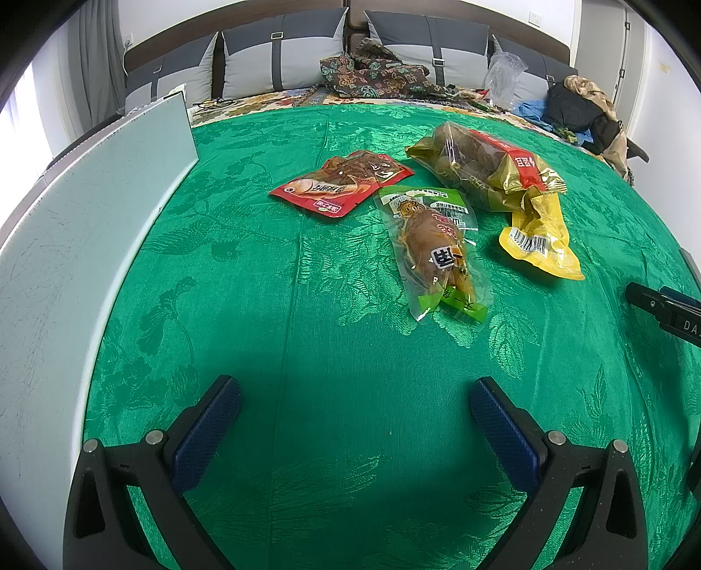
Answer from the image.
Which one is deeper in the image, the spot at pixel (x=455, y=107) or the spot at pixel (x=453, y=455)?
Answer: Of the spot at pixel (x=453, y=455) and the spot at pixel (x=455, y=107), the one farther from the camera is the spot at pixel (x=455, y=107).
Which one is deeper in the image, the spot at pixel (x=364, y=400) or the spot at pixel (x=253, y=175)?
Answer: Of the spot at pixel (x=253, y=175) and the spot at pixel (x=364, y=400), the one farther from the camera is the spot at pixel (x=253, y=175).
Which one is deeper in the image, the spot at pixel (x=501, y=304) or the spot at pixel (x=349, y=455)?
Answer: Of the spot at pixel (x=349, y=455) and the spot at pixel (x=501, y=304), the one farther from the camera is the spot at pixel (x=501, y=304).
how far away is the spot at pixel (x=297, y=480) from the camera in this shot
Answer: Looking through the camera, the spot at pixel (x=297, y=480) is about 8.7 cm away.
